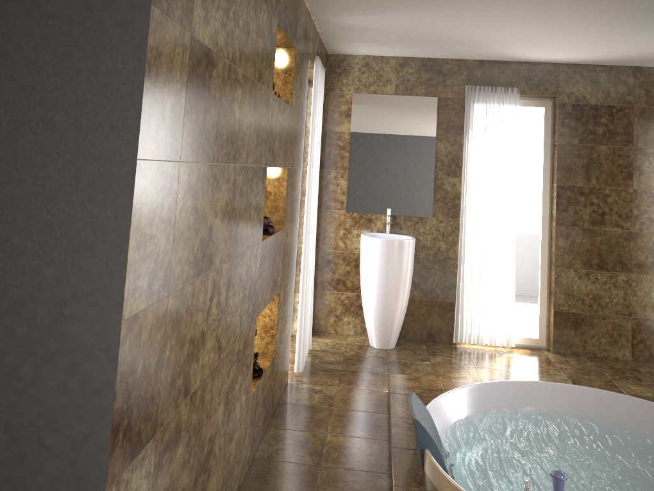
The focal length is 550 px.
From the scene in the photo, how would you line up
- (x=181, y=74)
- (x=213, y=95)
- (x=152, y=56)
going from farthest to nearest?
(x=213, y=95), (x=181, y=74), (x=152, y=56)

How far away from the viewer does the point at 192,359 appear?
1.83 metres

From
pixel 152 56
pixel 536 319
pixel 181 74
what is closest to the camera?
pixel 152 56

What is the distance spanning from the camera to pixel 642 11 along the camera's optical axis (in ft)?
10.3

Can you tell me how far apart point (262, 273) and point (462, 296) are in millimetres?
2642

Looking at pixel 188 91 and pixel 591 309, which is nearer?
pixel 188 91

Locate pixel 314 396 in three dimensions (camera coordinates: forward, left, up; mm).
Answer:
(3806, 79, -925)

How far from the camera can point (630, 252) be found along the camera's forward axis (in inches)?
191

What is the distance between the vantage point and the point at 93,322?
4.25 feet

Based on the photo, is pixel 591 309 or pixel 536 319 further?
pixel 536 319

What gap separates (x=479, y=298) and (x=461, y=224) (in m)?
0.64

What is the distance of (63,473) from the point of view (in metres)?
1.34

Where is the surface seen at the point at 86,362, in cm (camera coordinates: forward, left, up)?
(131, 53, -25)

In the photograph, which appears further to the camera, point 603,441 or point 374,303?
point 374,303

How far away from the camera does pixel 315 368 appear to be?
4297 millimetres

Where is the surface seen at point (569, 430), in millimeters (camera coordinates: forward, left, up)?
(3357, -1331, -988)

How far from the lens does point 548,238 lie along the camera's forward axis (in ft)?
16.5

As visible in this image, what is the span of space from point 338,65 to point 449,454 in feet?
10.6

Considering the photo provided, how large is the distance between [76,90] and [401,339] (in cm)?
424

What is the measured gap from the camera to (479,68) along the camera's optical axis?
476cm

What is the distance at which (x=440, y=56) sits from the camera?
4697mm

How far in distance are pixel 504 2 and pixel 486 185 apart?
6.54ft

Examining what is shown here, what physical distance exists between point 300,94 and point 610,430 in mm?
2633
